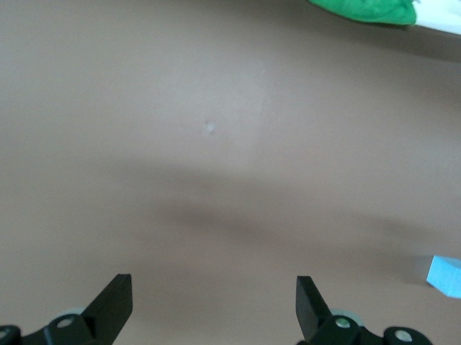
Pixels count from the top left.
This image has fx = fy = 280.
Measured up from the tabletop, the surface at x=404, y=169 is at 0 centimetres.
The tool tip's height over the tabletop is 39 centimetres.
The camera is 54 centimetres above the tabletop.
